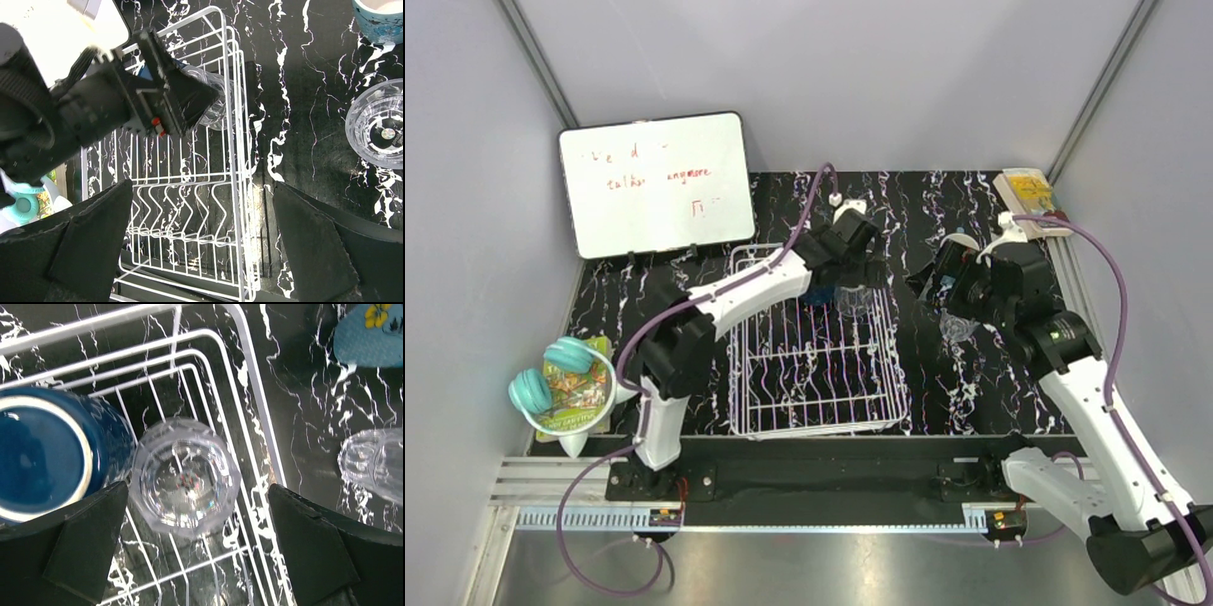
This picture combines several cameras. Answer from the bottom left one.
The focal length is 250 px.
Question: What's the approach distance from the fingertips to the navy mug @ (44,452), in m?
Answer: 0.009

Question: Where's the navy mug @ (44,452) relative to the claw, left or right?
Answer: left

